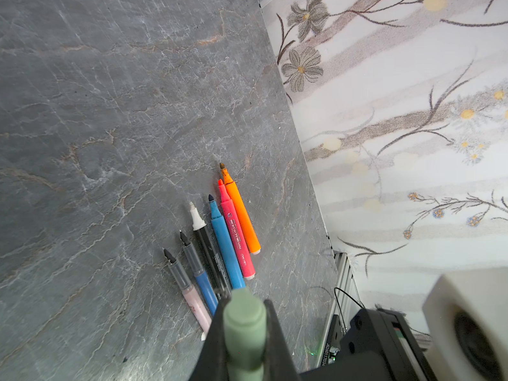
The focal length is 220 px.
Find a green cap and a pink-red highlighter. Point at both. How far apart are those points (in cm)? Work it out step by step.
Green cap: pixel (244, 316), depth ≈ 5.7 cm
Pink-red highlighter: pixel (242, 253), depth ≈ 26.3 cm
Offset across the image ≈ 4.5 cm
Depth offset = 26.3 - 5.7 = 20.6 cm
Total distance = sqrt(offset across the image^2 + depth offset^2) = sqrt(4.5^2 + 20.6^2) = 21.1 cm
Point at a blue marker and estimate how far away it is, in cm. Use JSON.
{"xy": [221, 231], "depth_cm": 24.2}
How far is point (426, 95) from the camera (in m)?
0.462
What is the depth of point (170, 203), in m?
0.211
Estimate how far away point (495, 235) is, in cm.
47.5
